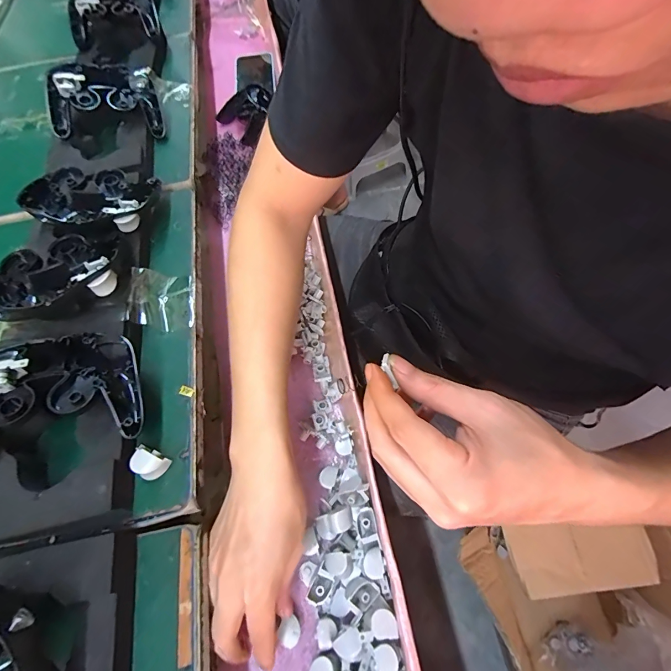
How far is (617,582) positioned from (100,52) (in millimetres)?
1230

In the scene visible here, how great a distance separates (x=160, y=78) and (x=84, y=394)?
1.822ft

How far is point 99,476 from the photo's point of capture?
0.29m

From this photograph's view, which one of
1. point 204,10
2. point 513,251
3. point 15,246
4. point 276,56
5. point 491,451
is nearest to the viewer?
point 491,451

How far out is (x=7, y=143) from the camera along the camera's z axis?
581 mm

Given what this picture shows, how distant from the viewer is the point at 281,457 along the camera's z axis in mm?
306

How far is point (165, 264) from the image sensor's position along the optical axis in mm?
433

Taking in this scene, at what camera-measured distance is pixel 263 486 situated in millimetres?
299

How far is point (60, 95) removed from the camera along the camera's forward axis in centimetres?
50.4

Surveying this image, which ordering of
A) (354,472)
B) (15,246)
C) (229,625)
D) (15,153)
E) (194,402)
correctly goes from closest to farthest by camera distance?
(229,625) → (194,402) → (354,472) → (15,246) → (15,153)

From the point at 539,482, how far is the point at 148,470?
293mm

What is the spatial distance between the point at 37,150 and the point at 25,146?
0.072 feet

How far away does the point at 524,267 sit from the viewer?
0.782 ft

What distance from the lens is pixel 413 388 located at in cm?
23.6

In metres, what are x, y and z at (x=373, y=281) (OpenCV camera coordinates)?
(0.053, -0.075, 0.512)

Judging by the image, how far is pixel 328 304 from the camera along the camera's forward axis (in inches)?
18.96

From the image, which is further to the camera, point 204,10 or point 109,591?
point 204,10

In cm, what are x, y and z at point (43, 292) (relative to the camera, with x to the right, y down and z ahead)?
(-28.6, -4.3, 36.2)

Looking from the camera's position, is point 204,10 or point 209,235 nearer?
point 209,235

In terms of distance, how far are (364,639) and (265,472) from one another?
0.16 metres

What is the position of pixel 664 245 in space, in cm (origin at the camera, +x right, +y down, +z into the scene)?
(14.9, -4.1, 16.7)

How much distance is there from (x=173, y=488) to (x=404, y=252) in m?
0.36

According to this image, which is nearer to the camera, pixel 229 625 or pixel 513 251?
pixel 513 251
